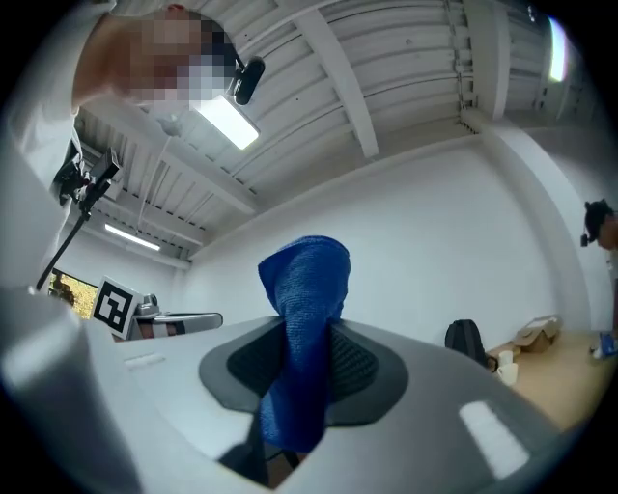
From the lens, the spot at column 215, row 365 is about 45 mm away.
